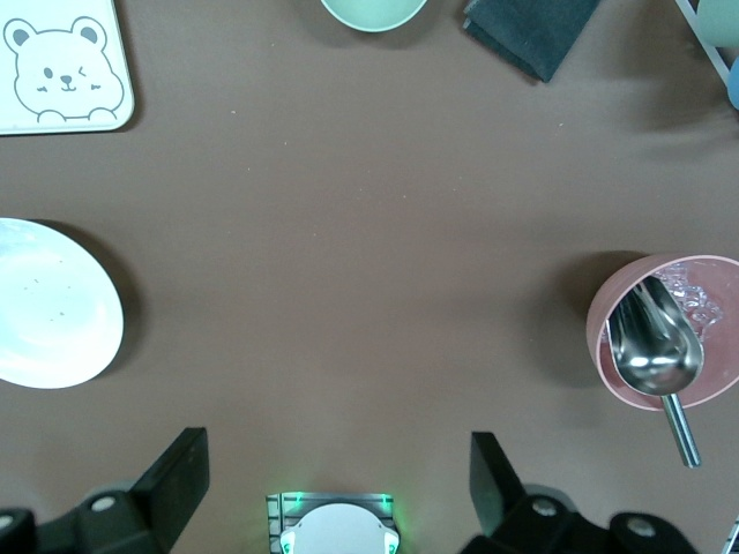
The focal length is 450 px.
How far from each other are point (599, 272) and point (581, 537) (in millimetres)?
539

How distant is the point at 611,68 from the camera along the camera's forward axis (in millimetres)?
490

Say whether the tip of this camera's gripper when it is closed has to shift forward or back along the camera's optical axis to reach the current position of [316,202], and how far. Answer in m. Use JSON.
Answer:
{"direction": "forward", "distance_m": 0.371}

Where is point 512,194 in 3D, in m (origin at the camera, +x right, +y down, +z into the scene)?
(0.168, -0.102, 0.537)

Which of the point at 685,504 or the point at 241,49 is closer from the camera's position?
the point at 241,49

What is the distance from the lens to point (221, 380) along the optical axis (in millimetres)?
617

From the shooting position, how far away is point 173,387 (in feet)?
2.034

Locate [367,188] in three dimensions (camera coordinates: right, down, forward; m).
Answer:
(-0.006, -0.107, 0.530)

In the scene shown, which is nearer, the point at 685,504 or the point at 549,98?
the point at 549,98

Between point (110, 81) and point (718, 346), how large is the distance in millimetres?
779

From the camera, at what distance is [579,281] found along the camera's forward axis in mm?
578

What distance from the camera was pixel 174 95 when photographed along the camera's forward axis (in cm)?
48.9

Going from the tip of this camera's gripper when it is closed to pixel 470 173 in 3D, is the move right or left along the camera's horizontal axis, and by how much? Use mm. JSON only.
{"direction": "right", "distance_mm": 127}

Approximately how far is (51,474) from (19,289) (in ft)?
1.006

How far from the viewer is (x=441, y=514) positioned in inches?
28.07

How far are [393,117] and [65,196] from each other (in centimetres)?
39.8

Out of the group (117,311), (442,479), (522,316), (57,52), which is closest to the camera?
(57,52)

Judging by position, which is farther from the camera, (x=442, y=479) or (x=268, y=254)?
(x=442, y=479)

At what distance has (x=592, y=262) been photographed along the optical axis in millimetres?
570

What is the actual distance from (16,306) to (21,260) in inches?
2.59

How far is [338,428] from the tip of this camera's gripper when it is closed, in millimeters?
514

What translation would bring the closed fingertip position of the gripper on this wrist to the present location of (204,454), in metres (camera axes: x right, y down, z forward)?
(-0.046, 0.000, -0.012)

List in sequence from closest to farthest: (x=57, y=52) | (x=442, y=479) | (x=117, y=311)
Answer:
(x=57, y=52) < (x=117, y=311) < (x=442, y=479)

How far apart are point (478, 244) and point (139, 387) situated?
50.1 centimetres

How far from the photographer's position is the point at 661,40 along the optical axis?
0.482 meters

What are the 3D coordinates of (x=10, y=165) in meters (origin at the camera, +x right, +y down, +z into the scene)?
(-0.417, -0.131, 0.511)

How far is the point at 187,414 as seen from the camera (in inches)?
25.06
